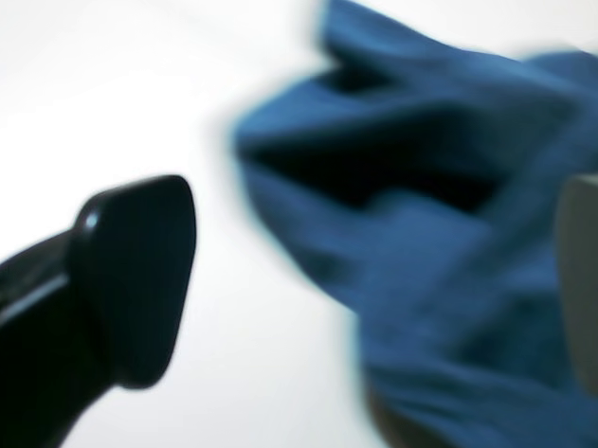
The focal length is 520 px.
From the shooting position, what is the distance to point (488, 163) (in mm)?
270

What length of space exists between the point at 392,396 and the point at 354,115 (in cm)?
14.1

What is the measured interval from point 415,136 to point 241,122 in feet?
0.305

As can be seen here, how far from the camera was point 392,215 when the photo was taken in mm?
263

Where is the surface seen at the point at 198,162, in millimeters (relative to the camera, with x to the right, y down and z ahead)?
(-48, -30, 267)

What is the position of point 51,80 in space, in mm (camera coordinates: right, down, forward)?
(-117, -69, 271)

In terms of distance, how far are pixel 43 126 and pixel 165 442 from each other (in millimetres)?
154

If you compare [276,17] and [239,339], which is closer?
[239,339]

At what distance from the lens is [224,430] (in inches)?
8.17

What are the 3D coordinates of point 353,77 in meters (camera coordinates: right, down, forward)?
(0.032, -0.085, 0.300)

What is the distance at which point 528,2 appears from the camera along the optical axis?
1.391 feet

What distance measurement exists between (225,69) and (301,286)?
0.136m

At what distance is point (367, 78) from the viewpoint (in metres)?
0.295

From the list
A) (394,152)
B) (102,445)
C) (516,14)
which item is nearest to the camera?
(102,445)

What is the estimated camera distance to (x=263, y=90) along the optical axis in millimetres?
301

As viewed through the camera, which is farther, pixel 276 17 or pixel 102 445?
pixel 276 17

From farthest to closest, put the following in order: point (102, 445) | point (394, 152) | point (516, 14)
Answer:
point (516, 14) > point (394, 152) > point (102, 445)

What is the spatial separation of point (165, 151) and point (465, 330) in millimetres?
167

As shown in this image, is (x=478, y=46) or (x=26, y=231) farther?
(x=478, y=46)

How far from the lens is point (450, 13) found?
0.385 m

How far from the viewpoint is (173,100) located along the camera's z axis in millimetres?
282

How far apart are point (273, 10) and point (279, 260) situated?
175mm

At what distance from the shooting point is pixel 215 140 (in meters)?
0.276
